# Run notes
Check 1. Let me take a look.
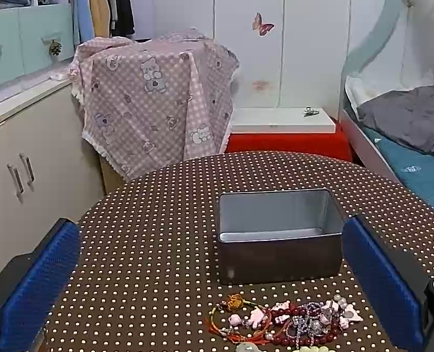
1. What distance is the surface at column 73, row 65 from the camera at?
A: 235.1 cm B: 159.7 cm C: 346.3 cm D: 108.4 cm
D
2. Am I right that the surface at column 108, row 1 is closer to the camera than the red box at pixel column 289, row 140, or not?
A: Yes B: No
A
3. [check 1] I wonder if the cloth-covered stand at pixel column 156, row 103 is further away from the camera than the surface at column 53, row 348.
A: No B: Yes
B
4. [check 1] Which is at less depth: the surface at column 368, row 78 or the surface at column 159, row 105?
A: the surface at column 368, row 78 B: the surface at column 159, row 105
B
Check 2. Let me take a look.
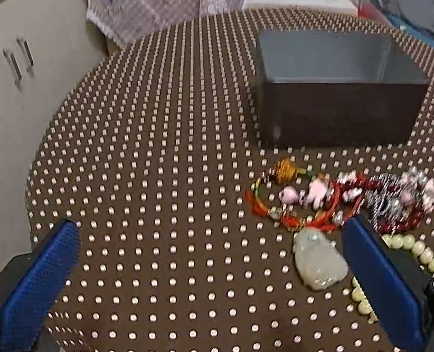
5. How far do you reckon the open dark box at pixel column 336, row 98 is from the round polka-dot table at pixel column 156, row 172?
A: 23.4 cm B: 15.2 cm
B
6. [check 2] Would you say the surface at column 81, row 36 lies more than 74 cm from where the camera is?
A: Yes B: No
A
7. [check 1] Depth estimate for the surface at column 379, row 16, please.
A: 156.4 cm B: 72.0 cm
A
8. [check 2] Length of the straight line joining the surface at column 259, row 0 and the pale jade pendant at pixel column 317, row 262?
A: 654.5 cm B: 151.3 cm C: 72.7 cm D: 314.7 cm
B
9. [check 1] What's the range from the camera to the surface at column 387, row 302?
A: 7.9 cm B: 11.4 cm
A
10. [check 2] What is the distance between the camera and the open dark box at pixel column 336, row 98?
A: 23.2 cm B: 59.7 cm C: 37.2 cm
A
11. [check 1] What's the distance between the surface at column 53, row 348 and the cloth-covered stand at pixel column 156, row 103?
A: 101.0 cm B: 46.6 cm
A
